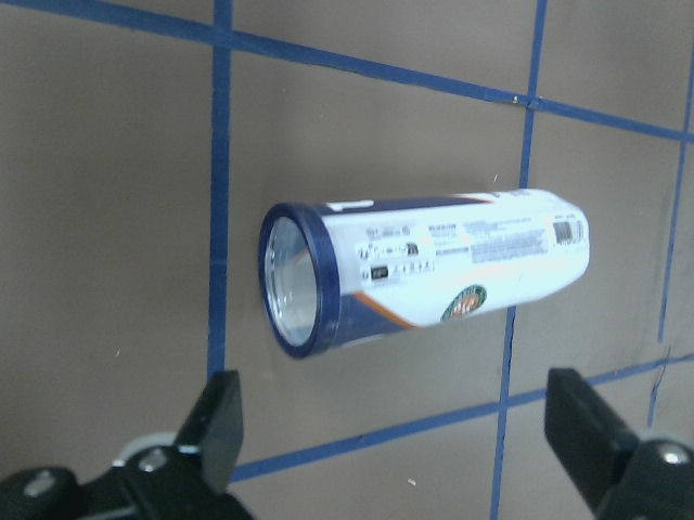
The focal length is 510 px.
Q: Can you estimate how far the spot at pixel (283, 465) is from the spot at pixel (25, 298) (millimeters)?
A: Close to 175 millimeters.
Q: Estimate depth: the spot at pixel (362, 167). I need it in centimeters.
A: Around 32.1 centimeters.
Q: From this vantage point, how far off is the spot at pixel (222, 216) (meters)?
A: Maybe 0.278 meters.
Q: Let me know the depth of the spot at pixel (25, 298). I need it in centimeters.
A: About 23.3 centimeters.
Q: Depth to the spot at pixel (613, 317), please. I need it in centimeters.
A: 49.2 centimeters from the camera.
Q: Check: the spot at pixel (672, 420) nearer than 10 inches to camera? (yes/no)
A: no
